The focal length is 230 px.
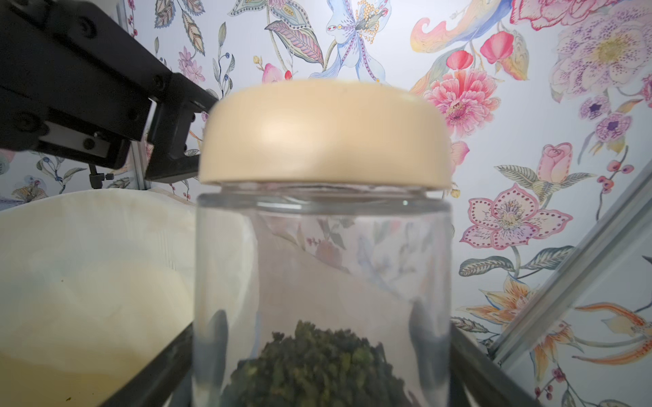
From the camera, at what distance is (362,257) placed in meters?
0.06

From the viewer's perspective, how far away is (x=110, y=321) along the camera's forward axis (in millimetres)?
313

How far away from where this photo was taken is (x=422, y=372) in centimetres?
6.7

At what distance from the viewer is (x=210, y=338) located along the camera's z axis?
6.7 cm

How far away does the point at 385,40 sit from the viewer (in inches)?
17.72

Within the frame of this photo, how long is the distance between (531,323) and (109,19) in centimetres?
77.9

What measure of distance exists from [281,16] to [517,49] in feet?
1.50

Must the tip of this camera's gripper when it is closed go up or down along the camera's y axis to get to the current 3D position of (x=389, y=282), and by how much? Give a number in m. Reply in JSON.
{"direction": "up", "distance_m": 0.029}

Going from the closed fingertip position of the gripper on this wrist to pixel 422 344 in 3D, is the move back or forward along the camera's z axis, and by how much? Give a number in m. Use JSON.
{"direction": "back", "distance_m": 0.029}

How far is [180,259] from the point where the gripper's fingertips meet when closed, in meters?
0.29

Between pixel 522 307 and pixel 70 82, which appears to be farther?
pixel 522 307

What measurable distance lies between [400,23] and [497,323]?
0.67 meters

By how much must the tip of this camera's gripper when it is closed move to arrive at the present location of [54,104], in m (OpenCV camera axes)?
(-0.114, -0.087, 0.003)

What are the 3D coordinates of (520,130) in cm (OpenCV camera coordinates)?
(37.3, -11.2, 42.0)

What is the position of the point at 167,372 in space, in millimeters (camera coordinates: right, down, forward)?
(-40, 44, 61)

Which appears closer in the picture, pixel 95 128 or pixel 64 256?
pixel 95 128

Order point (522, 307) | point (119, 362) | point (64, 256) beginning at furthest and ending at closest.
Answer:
point (522, 307) > point (119, 362) > point (64, 256)

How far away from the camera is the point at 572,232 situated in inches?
17.48

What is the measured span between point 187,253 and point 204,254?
0.28 m

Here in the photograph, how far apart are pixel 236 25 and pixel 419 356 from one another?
68.1cm

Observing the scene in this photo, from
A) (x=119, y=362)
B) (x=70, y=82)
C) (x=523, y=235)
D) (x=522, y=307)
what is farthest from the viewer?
(x=522, y=307)

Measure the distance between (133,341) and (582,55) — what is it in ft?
2.64

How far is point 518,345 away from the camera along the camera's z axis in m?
0.53

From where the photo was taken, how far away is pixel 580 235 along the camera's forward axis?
1.448ft

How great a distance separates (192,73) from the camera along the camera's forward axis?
0.64 m

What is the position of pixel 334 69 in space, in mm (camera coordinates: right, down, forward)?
(36, -259, 501)

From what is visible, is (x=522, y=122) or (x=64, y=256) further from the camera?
(x=522, y=122)
